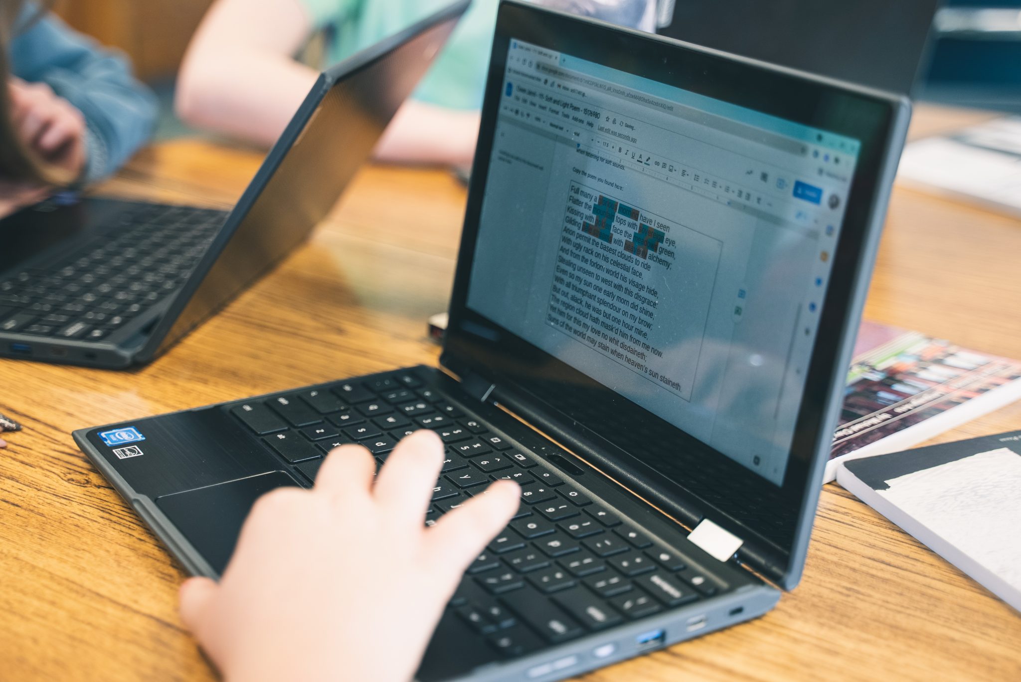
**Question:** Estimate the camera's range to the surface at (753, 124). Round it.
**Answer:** 23 inches, roughly.

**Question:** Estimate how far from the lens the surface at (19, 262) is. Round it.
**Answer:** The surface at (19, 262) sits about 33 inches away.

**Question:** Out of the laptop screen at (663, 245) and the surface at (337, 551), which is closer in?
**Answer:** The surface at (337, 551) sits closer.

